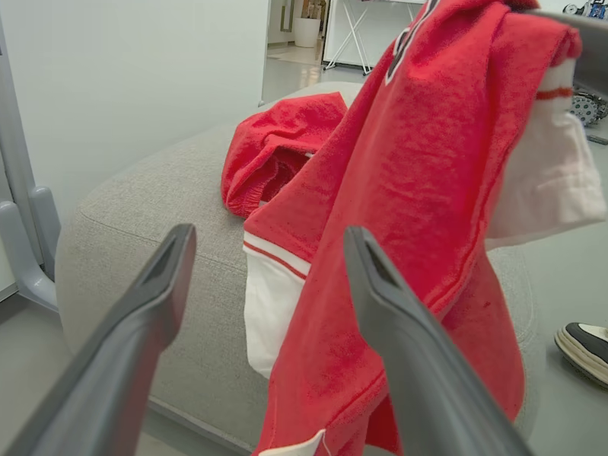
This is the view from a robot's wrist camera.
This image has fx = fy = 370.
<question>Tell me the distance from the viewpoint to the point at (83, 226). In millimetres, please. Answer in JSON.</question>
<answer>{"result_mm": 406}</answer>
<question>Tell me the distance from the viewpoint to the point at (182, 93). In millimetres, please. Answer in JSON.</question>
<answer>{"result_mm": 943}</answer>
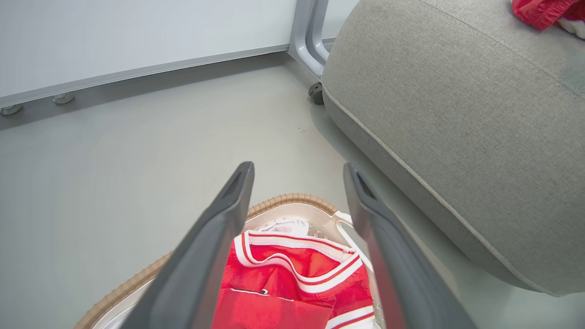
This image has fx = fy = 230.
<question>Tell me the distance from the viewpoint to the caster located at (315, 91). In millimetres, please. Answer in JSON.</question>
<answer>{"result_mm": 608}</answer>
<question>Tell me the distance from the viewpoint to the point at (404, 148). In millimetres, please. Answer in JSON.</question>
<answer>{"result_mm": 384}</answer>
